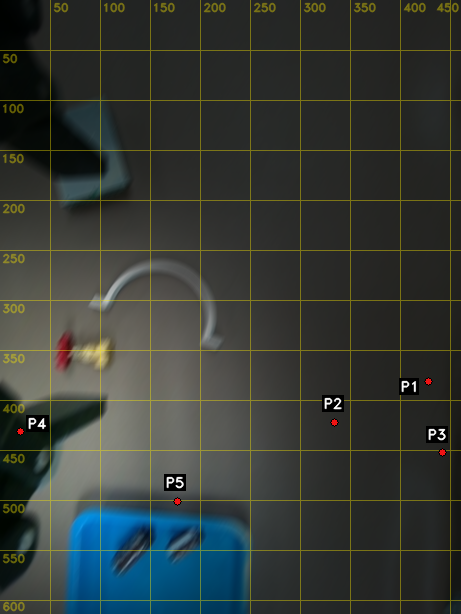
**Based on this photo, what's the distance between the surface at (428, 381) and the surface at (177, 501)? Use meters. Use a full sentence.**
Measured in 3D, the distance from the surface at (428, 381) to the surface at (177, 501) is 0.419 metres.

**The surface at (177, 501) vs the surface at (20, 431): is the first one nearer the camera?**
no

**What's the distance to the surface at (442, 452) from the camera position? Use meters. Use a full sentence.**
The camera's distance to the surface at (442, 452) comes out to 0.550 metres.

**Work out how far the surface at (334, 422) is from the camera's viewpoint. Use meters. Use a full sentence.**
From the viewpoint of this photo, the surface at (334, 422) is 0.554 metres away.

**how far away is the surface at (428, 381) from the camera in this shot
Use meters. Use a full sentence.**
The surface at (428, 381) has a depth from the camera of 0.550 metres.

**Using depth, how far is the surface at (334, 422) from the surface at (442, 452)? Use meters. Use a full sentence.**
A straight line from the surface at (334, 422) to the surface at (442, 452) would be 0.166 metres long.

